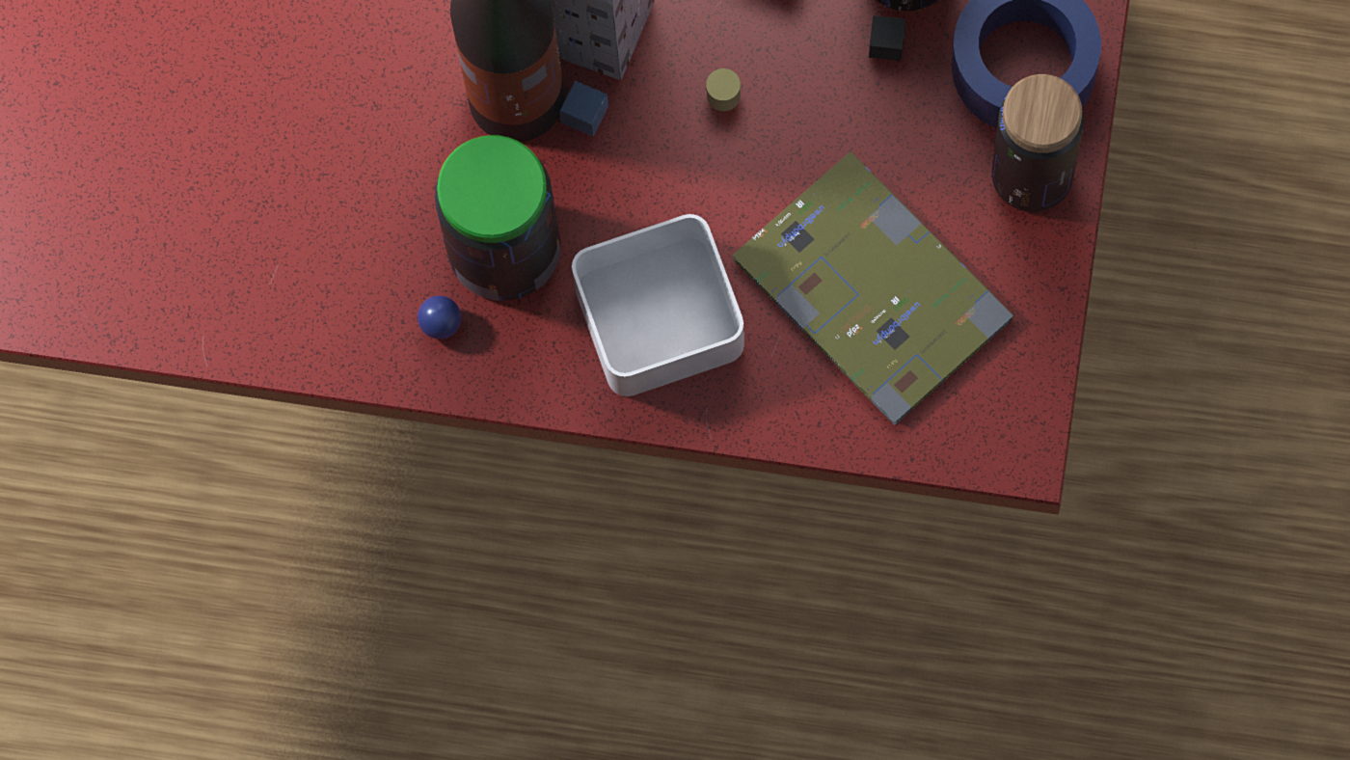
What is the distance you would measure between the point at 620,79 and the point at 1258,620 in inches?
38.92

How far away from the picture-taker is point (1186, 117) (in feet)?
13.482

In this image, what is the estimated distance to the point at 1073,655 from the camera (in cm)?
395.7

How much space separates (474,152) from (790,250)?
27.5cm

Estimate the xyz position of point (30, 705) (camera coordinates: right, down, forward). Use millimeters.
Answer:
(-608, 307, 3970)

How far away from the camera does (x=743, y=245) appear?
3270 mm

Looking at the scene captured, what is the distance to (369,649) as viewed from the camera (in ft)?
13.047

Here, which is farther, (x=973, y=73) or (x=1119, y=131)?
(x=1119, y=131)

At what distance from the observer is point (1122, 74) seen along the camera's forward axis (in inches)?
162.35

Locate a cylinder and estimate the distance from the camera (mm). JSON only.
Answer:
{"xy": [723, 90], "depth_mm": 3292}

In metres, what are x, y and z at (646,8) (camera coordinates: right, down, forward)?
(-0.022, -0.293, 3.317)

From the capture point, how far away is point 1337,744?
392.5 cm

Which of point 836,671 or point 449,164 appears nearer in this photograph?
point 449,164

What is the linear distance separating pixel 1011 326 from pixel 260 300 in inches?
22.97

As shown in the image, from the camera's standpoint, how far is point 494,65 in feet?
10.335

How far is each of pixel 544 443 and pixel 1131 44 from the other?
701 mm

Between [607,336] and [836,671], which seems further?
[836,671]

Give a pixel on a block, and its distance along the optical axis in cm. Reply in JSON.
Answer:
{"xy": [886, 38], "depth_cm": 329.9}

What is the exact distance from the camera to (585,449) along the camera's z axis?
13.214ft
